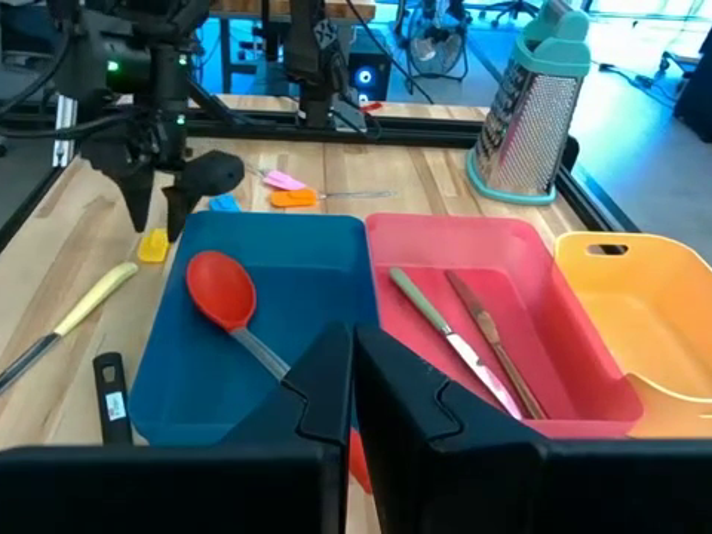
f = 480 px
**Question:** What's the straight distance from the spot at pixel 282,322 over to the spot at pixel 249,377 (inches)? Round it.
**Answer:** 3 inches

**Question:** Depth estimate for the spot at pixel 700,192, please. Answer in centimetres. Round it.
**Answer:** 255 centimetres

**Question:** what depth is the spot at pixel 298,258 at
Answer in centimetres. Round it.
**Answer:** 53 centimetres

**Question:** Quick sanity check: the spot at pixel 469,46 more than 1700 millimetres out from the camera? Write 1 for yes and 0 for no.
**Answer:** 1

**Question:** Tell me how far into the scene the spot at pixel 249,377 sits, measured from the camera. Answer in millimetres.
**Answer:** 419 millimetres

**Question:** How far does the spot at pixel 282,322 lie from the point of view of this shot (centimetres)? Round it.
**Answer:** 48 centimetres

